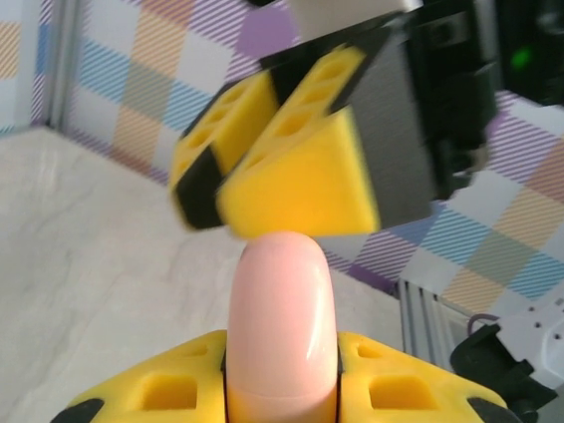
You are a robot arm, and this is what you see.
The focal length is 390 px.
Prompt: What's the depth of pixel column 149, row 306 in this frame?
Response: 0.455 m.

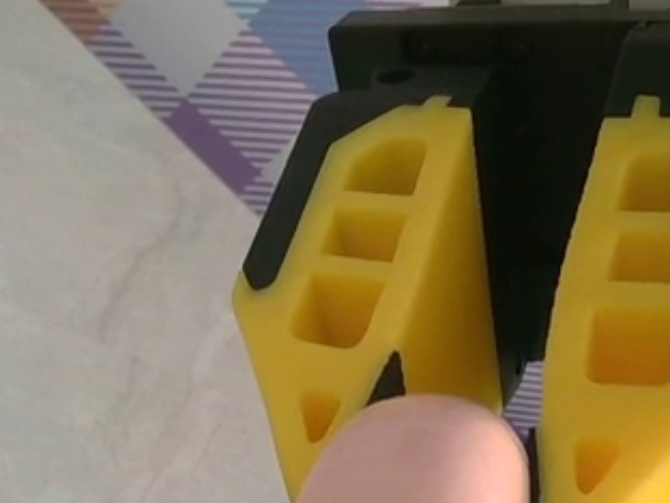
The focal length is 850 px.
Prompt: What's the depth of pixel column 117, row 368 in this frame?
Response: 0.505 m.

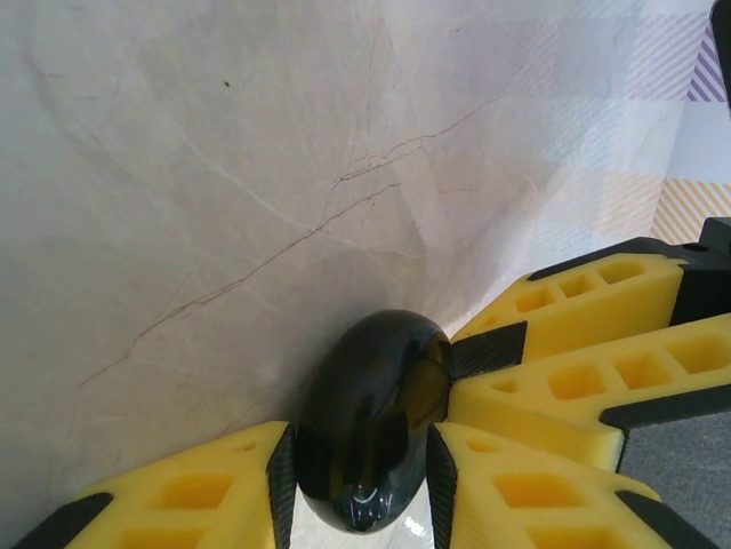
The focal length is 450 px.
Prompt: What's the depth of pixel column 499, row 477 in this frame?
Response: 0.068 m.

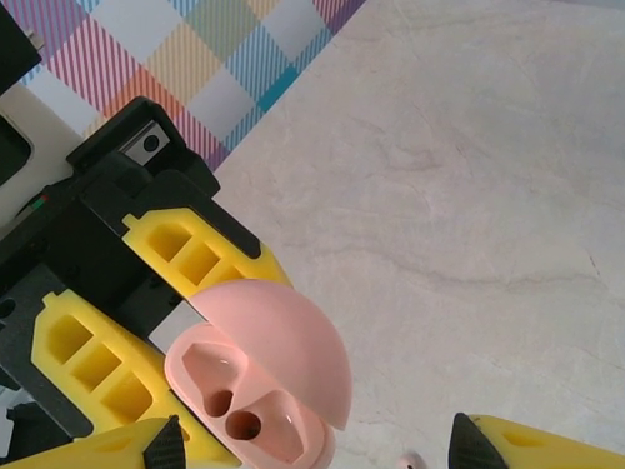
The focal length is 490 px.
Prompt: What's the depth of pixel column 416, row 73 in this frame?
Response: 0.632 m.

